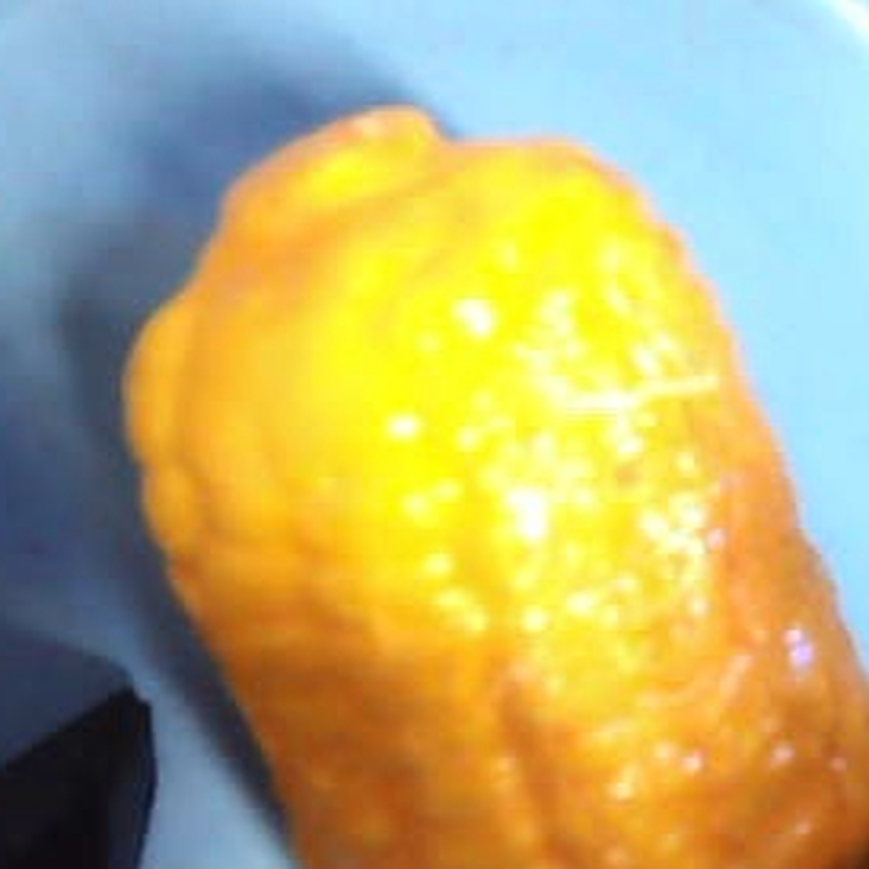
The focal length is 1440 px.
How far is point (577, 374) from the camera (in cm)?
9.9
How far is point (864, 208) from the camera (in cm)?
17.5
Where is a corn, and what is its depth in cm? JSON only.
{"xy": [533, 660], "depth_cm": 9.7}
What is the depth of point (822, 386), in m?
0.171
